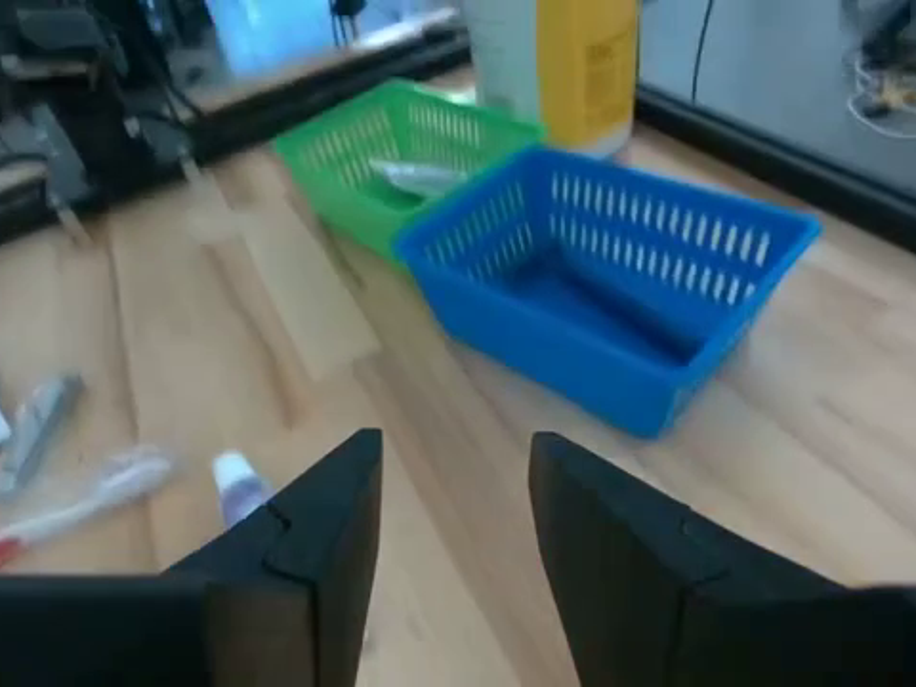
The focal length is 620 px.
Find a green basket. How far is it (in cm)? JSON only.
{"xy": [399, 124], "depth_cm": 45.1}
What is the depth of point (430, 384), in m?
0.31
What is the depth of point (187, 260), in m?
0.43
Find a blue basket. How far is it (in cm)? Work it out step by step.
Pixel: (598, 270)
Opposite edges: (532, 377), (642, 174)
Span in pixels = √((642 - 532)² + (377 - 174)²) = 231 px
Physical span ≈ 11.5 cm
Depth = focal length · physical span / span in pixels = 620 · 11.5 / 231 = 30.9 cm
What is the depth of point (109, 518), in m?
0.29
